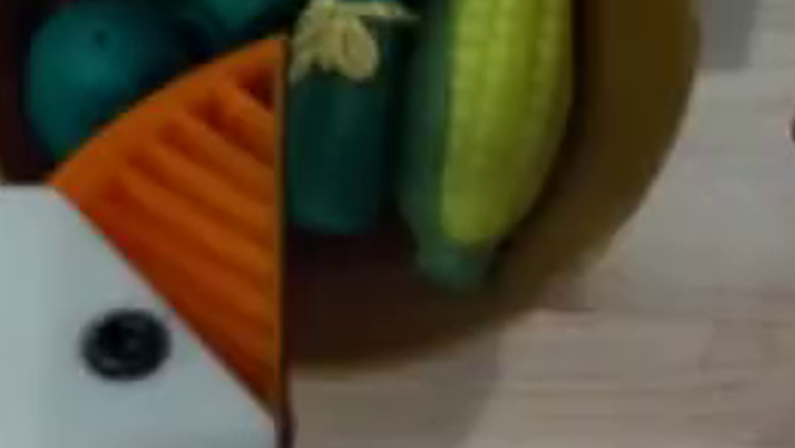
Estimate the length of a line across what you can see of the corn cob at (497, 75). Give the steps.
True size ≈ 3.6 cm
Opposite edges: (412, 66), (572, 83)
Apparent size = √((572 − 412)² + (83 − 66)²) = 161 px
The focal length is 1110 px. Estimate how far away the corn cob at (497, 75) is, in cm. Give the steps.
Distance from the camera = focal length × true size ÷ apparent size = 1110 × 3.6 ÷ 161 = 24.8 cm
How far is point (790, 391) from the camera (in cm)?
33.0
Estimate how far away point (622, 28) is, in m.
0.24
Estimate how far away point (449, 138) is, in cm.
24.5
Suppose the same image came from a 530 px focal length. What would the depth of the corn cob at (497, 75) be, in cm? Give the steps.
Distance from the camera = focal length × true size ÷ apparent size = 530 × 3.6 ÷ 161 = 11.9 cm
